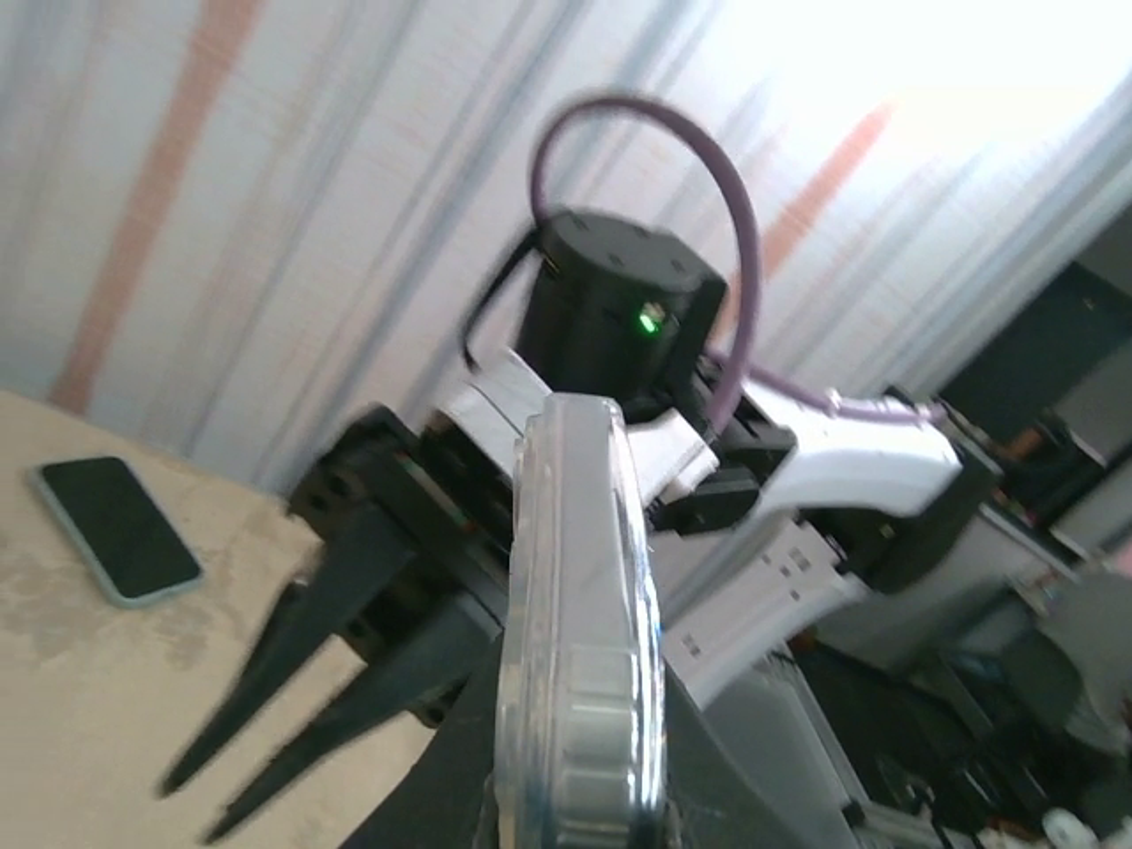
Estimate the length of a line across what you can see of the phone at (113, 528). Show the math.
Real span ~ 7.1 cm
Endpoints: (80, 550), (153, 503)
Apparent span = sqrt((153 - 80)**2 + (550 - 503)**2) = 87 px
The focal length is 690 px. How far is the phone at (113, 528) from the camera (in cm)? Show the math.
Distance from the camera = focal length * real span / apparent span = 690 * 7.1 / 87 = 56.3 cm
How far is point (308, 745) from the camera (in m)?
0.17
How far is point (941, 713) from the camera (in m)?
3.38
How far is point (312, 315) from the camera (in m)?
0.68
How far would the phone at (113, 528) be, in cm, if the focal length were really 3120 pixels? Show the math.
Distance from the camera = focal length * real span / apparent span = 3120 * 7.1 / 87 = 254.6 cm
